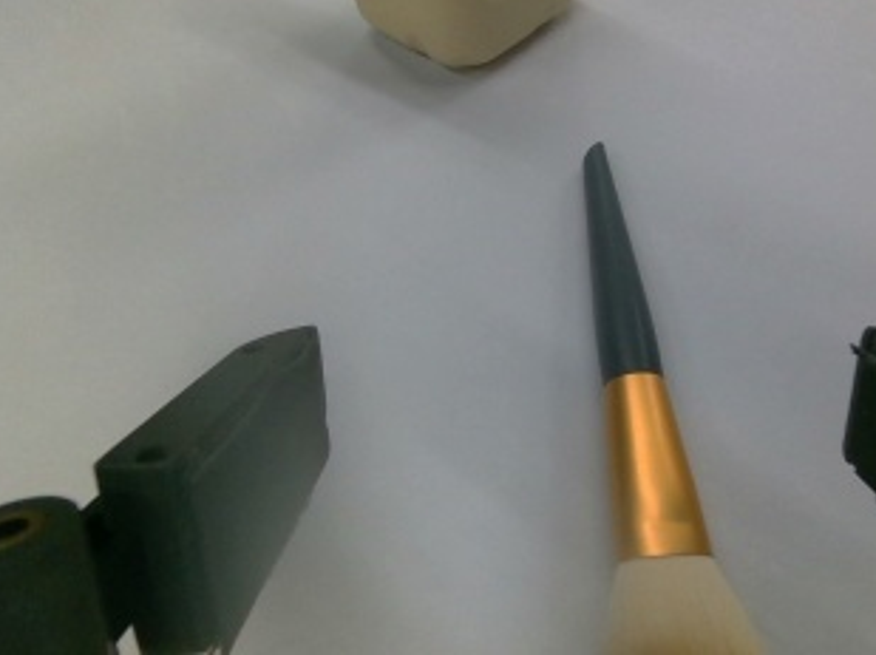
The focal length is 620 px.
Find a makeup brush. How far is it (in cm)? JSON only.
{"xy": [676, 605], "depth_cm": 12.5}
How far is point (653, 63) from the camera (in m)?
0.255
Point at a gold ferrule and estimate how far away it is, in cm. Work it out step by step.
Pixel: (659, 517)
Edges: (648, 376), (664, 554)
Span in pixels = √((664 - 648)² + (554 - 376)²) = 179 px
Real span ≈ 4.4 cm
Distance = focal length × real span / span in pixels = 620 × 4.4 / 179 = 15.2 cm
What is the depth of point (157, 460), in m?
0.063
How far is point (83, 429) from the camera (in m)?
0.183
